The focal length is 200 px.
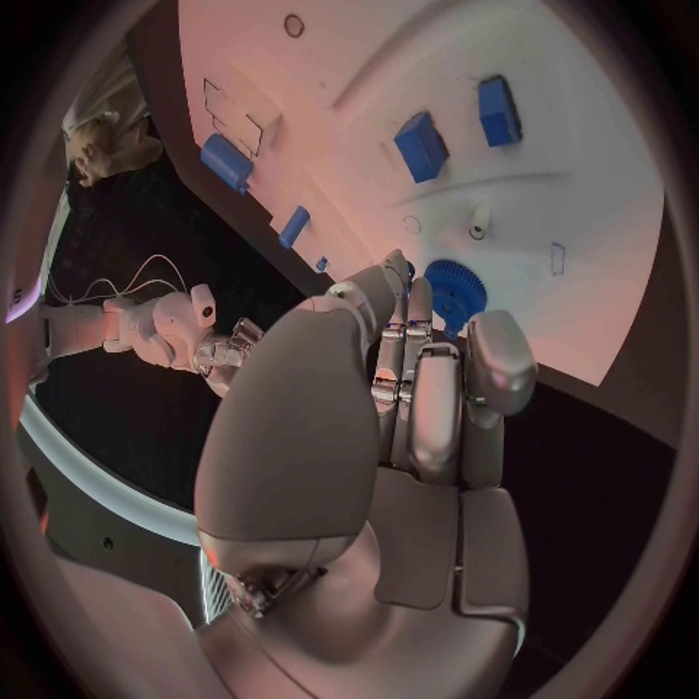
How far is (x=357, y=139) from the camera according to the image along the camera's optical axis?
9.0cm

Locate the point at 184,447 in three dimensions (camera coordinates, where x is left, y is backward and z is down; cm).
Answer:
(84.0, -72.6, 39.6)

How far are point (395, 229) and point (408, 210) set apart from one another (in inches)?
0.96

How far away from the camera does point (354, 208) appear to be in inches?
6.11

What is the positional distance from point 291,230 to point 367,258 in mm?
81

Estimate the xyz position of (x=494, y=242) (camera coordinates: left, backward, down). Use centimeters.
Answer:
(-8.5, -9.5, -5.1)

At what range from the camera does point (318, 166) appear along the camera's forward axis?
13.4 cm

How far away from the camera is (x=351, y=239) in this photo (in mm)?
186

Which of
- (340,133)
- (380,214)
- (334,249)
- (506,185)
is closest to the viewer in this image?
(506,185)

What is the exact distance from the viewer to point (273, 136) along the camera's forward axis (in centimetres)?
12.3

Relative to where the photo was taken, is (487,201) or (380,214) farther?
(380,214)

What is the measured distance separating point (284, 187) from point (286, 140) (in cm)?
6.1

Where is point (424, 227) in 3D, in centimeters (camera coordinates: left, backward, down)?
(-5.1, -12.6, -6.9)

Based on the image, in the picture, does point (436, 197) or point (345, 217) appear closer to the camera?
point (436, 197)

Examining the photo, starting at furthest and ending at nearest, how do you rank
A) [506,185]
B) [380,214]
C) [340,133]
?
1. [380,214]
2. [340,133]
3. [506,185]

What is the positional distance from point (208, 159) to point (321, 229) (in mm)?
146

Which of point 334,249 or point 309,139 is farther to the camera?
point 334,249

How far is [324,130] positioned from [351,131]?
28 millimetres

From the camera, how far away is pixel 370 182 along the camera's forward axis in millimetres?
113

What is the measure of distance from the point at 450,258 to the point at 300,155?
0.454ft

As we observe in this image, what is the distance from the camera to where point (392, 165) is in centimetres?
9.3

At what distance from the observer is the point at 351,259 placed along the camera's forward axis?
0.214 meters

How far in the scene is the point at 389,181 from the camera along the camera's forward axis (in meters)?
0.104
